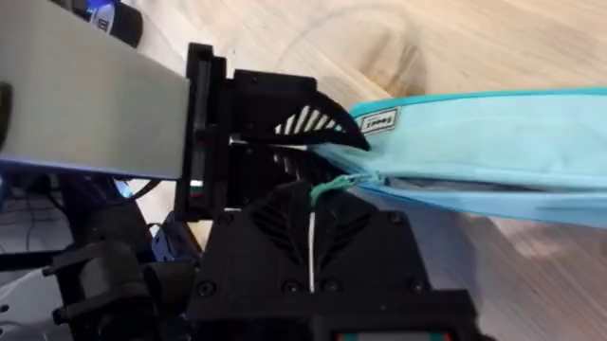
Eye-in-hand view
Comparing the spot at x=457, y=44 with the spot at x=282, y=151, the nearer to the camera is the spot at x=282, y=151.
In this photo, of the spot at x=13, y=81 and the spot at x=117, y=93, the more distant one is the spot at x=117, y=93.
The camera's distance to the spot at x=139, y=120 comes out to 15.3 cm.
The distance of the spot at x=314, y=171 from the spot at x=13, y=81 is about 15.7 cm.
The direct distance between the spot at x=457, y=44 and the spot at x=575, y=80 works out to 8.6 cm.
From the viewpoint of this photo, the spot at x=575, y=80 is 23.3 cm away.
